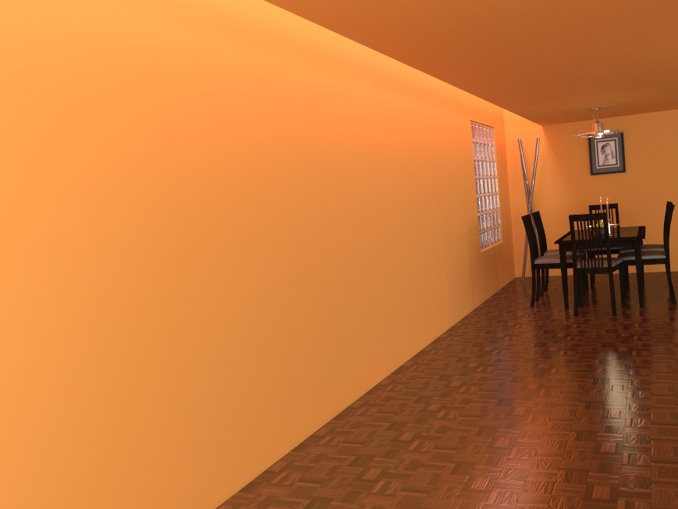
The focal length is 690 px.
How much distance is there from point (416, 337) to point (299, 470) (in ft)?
6.58

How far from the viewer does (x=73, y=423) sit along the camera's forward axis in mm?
1944

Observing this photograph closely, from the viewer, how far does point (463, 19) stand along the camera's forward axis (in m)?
2.64

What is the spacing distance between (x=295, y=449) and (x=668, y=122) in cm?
602

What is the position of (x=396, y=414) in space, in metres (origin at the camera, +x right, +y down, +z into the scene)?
(0.28, 0.78, 3.41)

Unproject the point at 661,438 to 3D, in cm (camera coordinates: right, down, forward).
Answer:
(130, 74, 277)

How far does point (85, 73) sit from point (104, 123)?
15cm

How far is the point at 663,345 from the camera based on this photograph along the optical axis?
13.9 feet

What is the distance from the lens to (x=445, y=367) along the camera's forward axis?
13.9 feet

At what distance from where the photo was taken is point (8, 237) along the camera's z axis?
70.0 inches

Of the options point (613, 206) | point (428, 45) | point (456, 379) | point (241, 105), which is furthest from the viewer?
point (613, 206)

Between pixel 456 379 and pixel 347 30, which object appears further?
pixel 456 379

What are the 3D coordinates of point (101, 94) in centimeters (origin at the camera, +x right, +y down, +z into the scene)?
(-72, -48, 210)

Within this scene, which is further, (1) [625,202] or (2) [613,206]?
(1) [625,202]

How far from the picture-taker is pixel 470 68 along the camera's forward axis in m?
3.70

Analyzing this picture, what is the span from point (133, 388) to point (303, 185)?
1412 millimetres

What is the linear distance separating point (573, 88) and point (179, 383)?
146 inches

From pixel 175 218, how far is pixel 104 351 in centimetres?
54

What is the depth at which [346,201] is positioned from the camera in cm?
372

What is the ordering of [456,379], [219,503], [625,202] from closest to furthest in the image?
[219,503] < [456,379] < [625,202]

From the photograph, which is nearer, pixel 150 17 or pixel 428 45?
pixel 150 17

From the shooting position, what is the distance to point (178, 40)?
8.06 feet

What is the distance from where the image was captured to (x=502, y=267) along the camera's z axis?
7392mm
